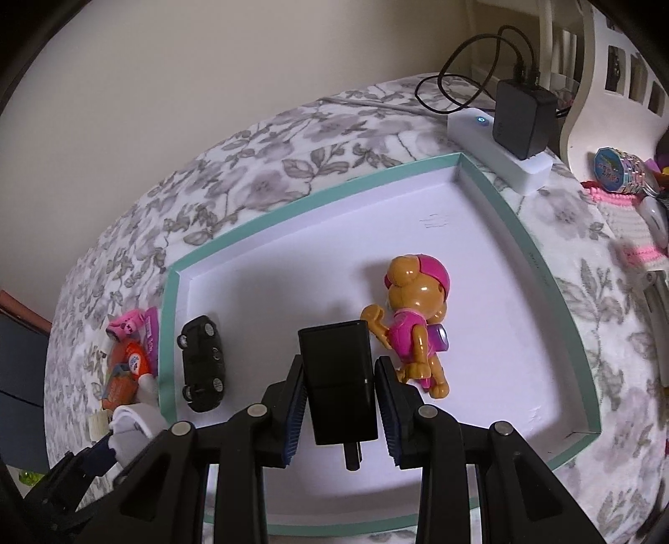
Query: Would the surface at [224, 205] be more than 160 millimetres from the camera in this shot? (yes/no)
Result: yes
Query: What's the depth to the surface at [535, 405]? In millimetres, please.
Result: 116 millimetres
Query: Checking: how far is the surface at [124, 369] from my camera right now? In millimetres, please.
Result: 206 millimetres
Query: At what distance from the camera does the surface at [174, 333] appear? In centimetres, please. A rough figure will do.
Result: 20 centimetres
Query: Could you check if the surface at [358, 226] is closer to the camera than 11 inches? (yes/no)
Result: yes
